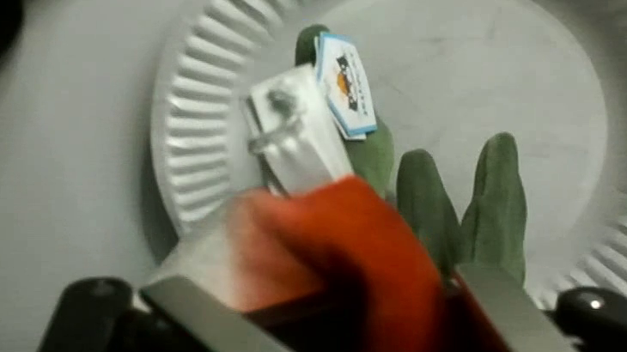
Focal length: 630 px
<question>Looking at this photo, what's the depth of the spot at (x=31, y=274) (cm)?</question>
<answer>32.9 cm</answer>
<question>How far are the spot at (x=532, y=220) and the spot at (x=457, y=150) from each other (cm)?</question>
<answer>4.5 cm</answer>
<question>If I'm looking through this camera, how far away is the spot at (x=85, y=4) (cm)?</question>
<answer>27.7 cm</answer>
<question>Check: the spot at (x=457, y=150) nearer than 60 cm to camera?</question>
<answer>yes</answer>
